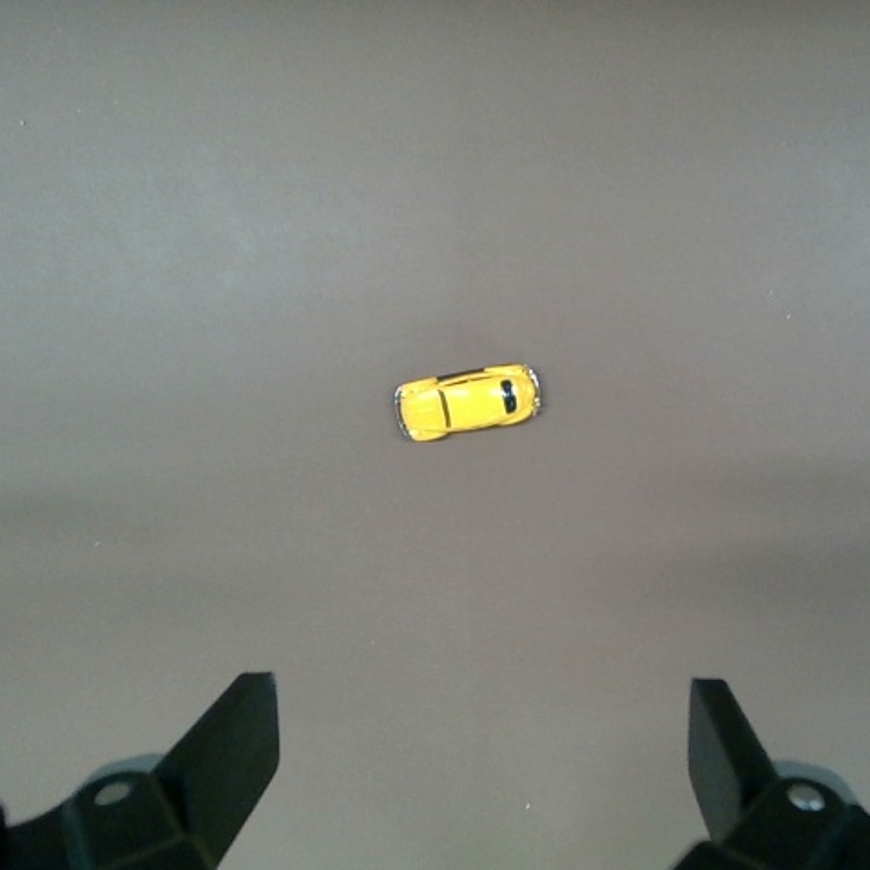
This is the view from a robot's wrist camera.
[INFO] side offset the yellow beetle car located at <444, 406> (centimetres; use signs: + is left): 5.4
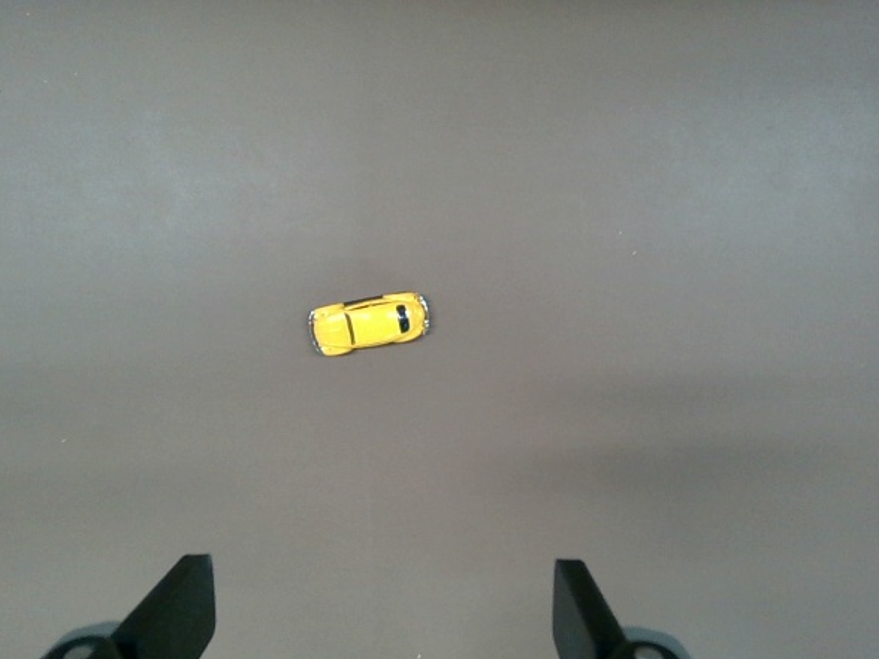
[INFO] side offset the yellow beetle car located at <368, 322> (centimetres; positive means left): 3.9
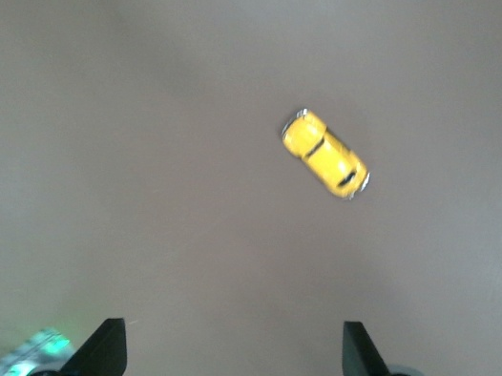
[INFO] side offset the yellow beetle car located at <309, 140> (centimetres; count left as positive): -6.5
